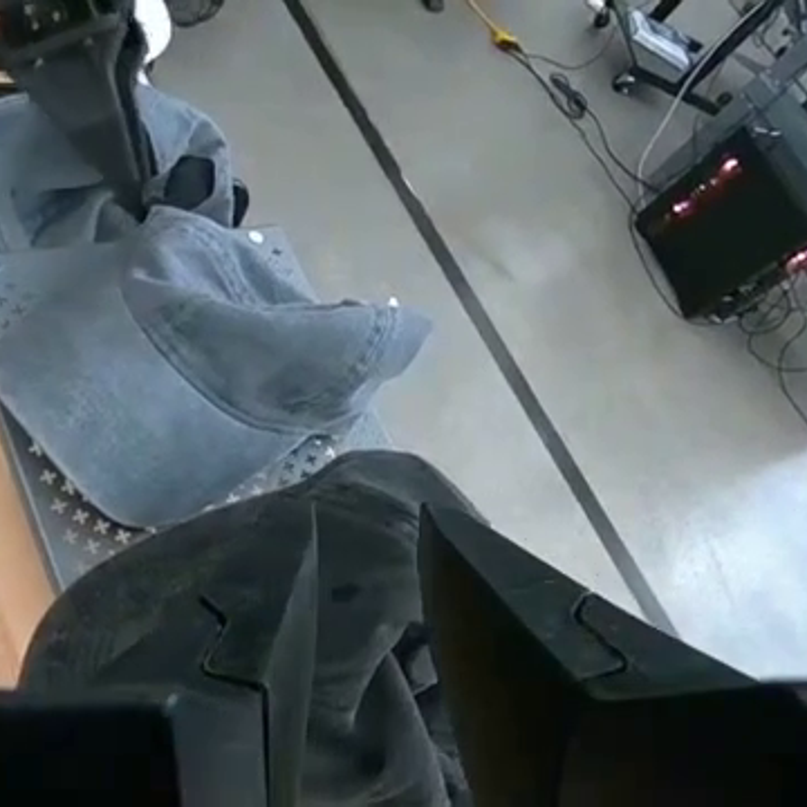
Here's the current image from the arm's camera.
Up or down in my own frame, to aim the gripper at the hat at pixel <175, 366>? down
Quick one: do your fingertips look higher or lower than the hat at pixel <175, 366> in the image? lower
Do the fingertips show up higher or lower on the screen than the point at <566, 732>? higher
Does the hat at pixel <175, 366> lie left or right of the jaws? left
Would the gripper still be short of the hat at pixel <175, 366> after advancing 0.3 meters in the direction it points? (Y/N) N
